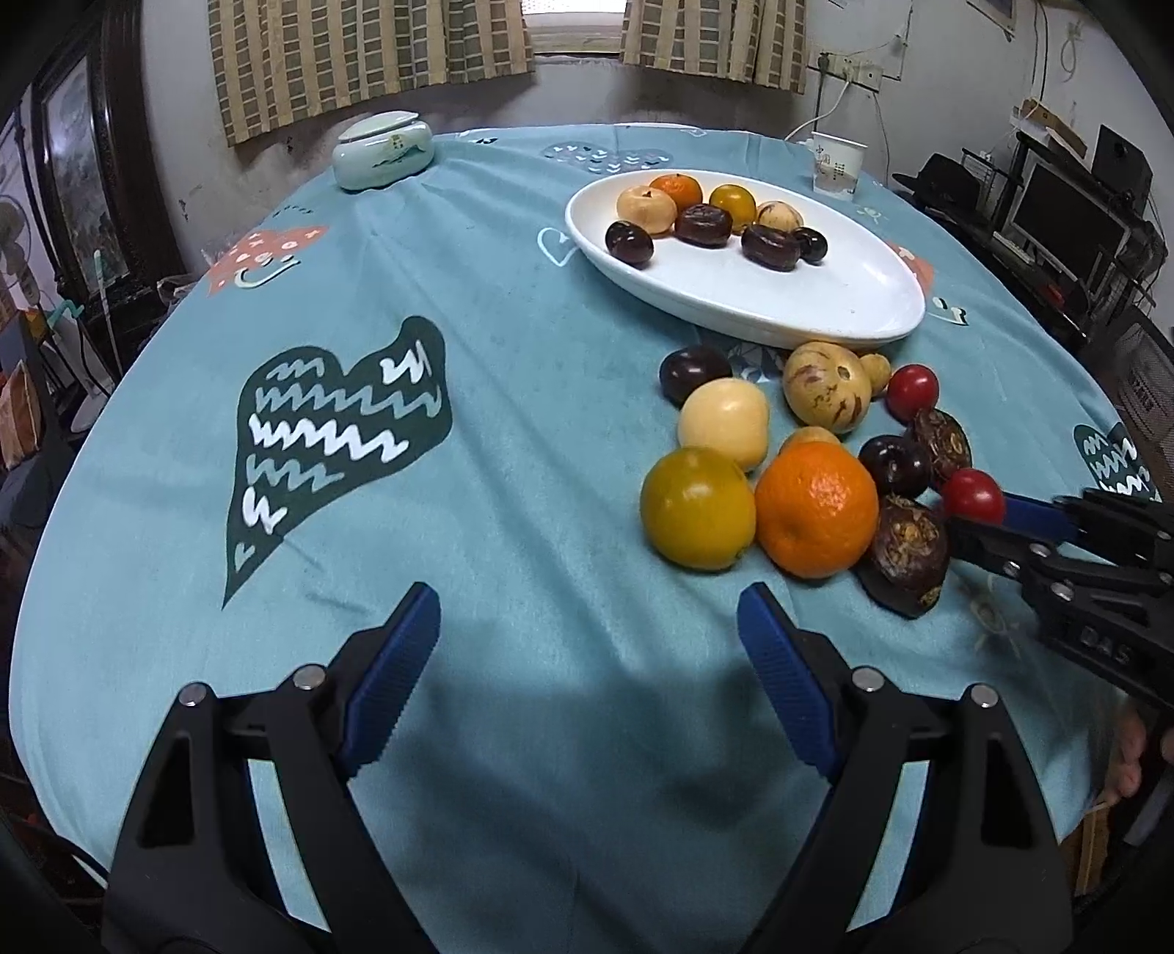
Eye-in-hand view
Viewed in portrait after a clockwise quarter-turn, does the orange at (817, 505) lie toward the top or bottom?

Bottom.

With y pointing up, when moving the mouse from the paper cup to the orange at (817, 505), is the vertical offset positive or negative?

Negative.

